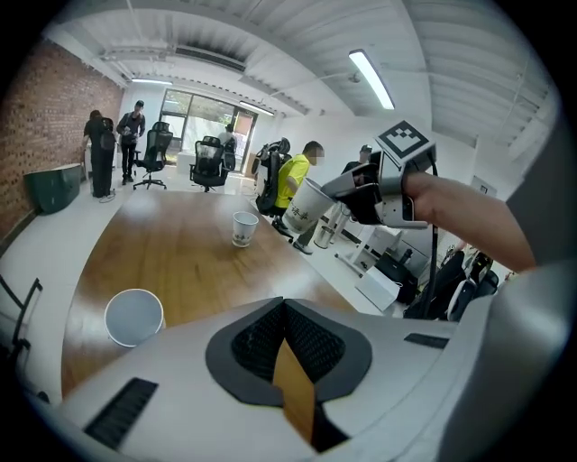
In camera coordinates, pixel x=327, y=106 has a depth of 301.9 cm.
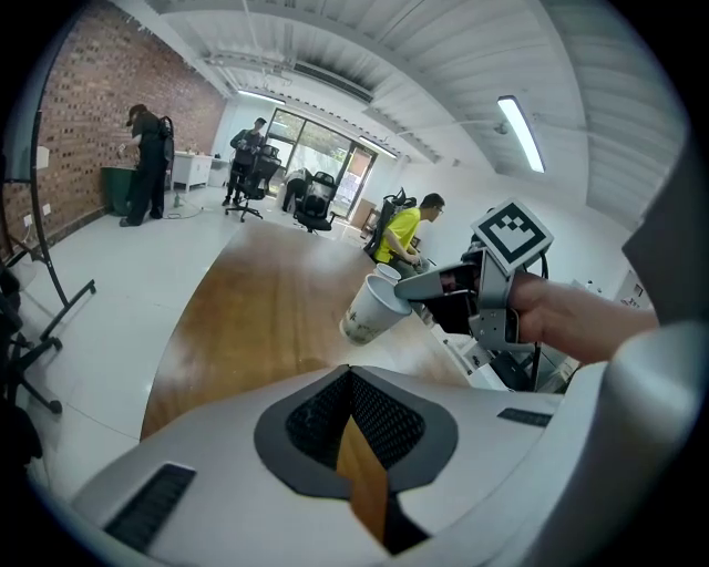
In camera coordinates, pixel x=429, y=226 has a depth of 384.8 cm.
